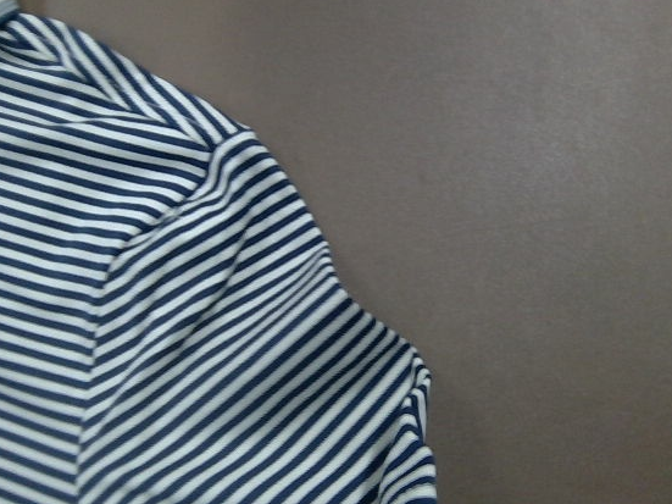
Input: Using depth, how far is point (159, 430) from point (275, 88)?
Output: I get 13.2 cm.
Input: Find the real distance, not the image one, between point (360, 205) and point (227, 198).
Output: Around 4.8 cm.
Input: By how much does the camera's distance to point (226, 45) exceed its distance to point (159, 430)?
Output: Roughly 3.8 cm.
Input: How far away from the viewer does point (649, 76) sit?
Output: Close to 20.8 cm.
